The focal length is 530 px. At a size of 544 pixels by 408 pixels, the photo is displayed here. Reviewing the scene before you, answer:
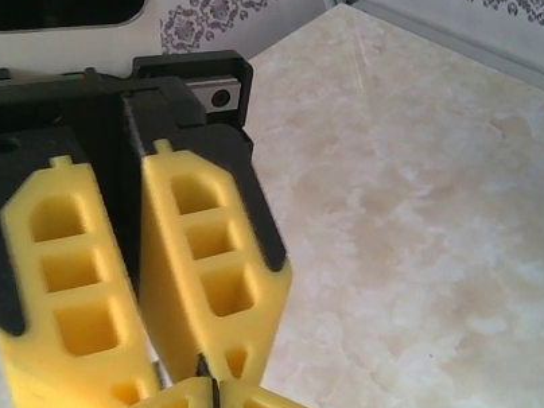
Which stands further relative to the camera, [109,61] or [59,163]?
[109,61]

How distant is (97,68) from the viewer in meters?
0.146

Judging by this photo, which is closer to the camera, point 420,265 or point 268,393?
point 268,393

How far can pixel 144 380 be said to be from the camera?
0.305ft

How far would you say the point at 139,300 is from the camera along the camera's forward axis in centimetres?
14.6

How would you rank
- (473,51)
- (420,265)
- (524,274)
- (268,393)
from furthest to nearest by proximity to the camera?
(473,51) → (420,265) → (524,274) → (268,393)

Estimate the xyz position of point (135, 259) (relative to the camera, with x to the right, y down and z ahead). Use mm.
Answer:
(-37, 15, 141)

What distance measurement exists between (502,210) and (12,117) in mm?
435

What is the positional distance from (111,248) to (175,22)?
698 mm

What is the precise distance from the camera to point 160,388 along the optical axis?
0.094 m

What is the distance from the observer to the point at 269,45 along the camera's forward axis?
2.734 ft

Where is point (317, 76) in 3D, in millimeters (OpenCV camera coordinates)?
(56, -163, 689)

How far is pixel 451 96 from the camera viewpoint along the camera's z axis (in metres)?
0.585

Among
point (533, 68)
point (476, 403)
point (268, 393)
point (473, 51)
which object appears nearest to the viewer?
point (268, 393)

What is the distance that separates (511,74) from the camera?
23.33 inches

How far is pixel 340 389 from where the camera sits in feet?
1.329

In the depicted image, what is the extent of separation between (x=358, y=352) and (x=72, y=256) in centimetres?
35.3

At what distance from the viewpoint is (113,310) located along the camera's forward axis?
0.099 metres

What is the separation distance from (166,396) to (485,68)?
60.0 centimetres

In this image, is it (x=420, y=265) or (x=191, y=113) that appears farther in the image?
(x=420, y=265)

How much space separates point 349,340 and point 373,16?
48.6 centimetres

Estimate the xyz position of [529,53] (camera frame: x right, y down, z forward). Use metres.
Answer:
(0.274, -0.161, 0.596)
